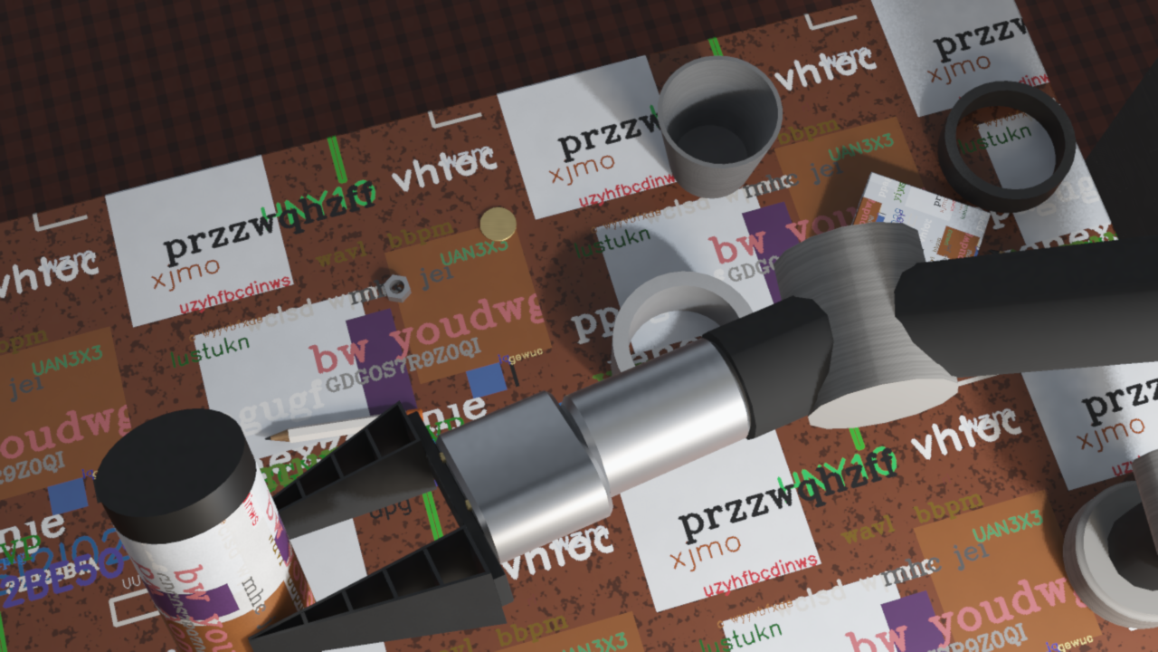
Quick check: how far is the pencil near column 327, row 429 from the cup near column 717, row 123 (millimetres)? Just the number.
348

How far away from the viewer does the coin near column 498, row 225 sit (millimetres)? Just the number.
1118

Less than 600 millimetres from the camera: is that where the pencil near column 327, row 429 is?
No

distance from camera to the cup near column 717, row 123 (millimetres)? Just the number.
1140

What's the camera's distance to the point at column 513, row 571 (millimetres)? Just the number.
1040

What is the distance between the point at column 364, row 649 and the coin near column 498, row 225, measured point to point (millimetres)? Just the number.
302

